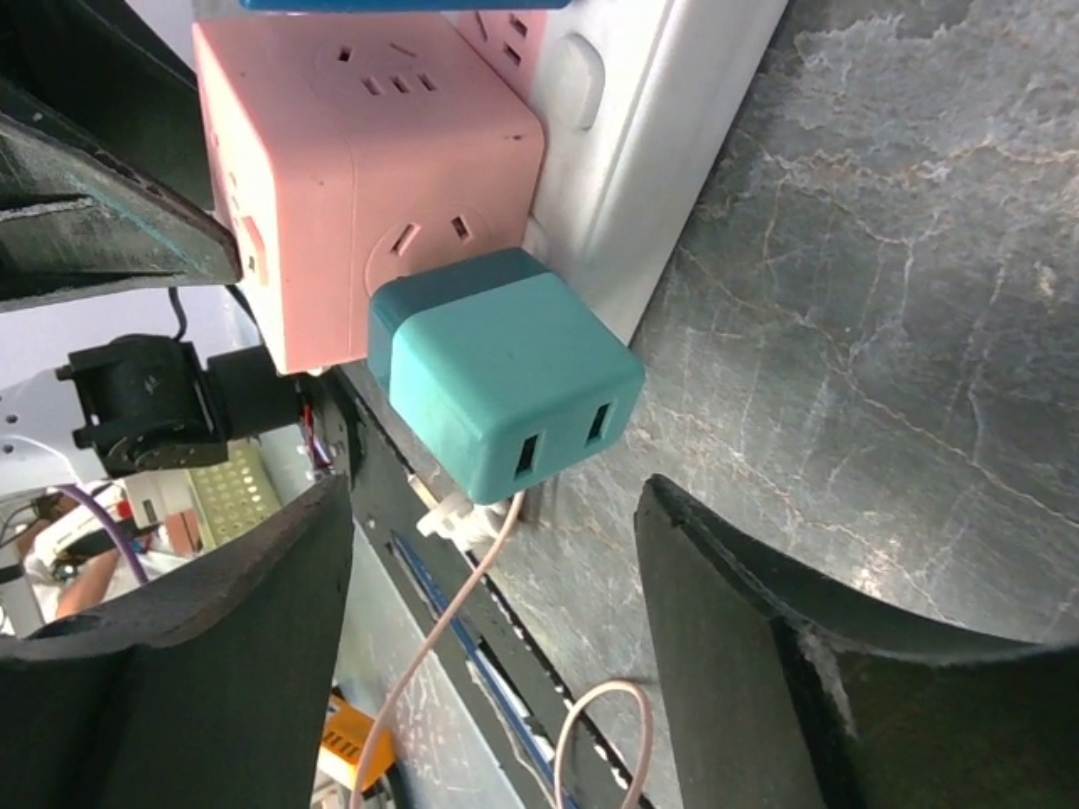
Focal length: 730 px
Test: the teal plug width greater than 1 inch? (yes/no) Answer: yes
